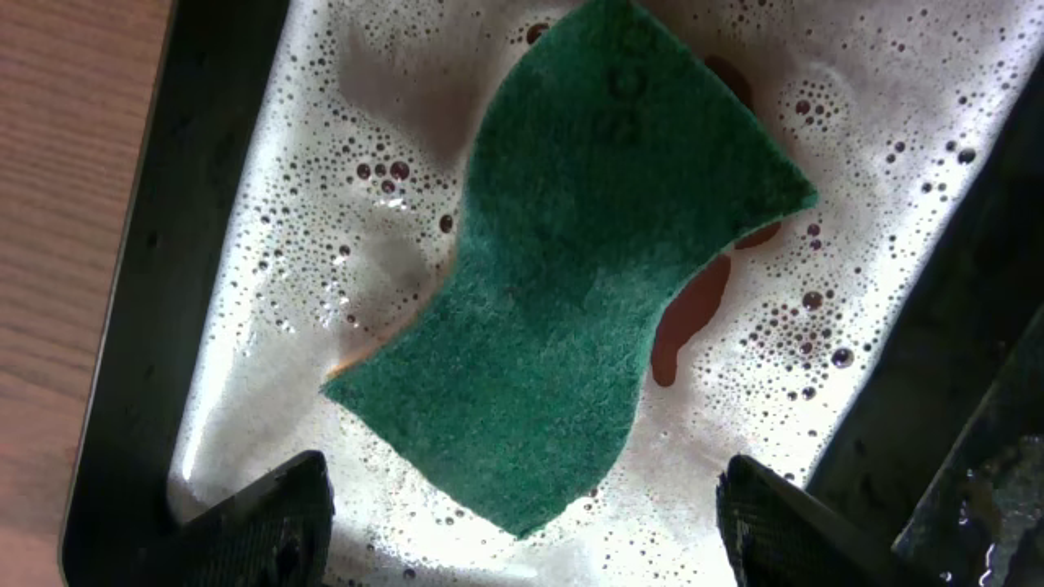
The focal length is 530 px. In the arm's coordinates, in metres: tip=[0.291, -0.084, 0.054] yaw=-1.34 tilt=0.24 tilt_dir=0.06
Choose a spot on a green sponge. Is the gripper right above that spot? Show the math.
Green sponge: pixel (628, 170)
Going straight down, the gripper lands at: (517, 406)
Gap right in the image ≈ 0.024 m
Gap up in the image ≈ 0.055 m
Image right, in the arm's axes = (cos(yaw), sin(yaw)) = (cos(-1.34), sin(-1.34)) = (0.229, -0.973)
Image up, in the arm's axes = (-sin(yaw), cos(yaw)) = (0.973, 0.229)
Move = gap right · image right + gap up · image up = 0.024 · (0.229, -0.973) + 0.055 · (0.973, 0.229) = (0.059, -0.011) m
Target = tip + move = (0.291, -0.084) + (0.059, -0.011) = (0.350, -0.095) m
Length of the move = √(0.059² + (-0.011)²) = 0.060 m
Lined up (within 0.02 m)? 0.060 ≥ 0.02, so no
